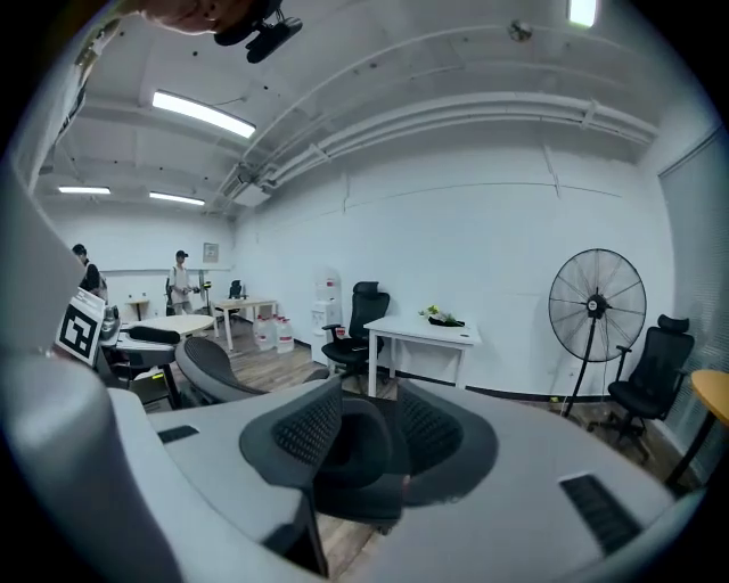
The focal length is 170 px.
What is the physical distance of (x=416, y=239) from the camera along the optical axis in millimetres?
2045

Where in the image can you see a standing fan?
[596,306]

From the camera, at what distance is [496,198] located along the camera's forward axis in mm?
1532

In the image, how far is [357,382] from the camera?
2.107 metres

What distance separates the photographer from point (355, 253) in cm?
251.2

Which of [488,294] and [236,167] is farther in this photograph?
[236,167]

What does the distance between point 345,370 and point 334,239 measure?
201.9 cm

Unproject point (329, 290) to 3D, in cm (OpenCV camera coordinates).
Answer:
(-53.2, -6.4, 258.1)

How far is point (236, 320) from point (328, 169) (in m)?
5.163

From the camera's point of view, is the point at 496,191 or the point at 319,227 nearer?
the point at 496,191

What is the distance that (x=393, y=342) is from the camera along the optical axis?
88.18 inches

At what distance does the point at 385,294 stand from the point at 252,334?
143.37 inches

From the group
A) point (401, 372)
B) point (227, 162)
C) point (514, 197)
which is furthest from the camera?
point (227, 162)

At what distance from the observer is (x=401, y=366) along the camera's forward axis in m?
2.259

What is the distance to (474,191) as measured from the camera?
5.420 feet

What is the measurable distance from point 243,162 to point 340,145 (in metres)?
2.271

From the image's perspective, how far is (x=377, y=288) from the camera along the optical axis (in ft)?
6.933

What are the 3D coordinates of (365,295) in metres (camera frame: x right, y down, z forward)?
(0.002, 0.005, 2.296)
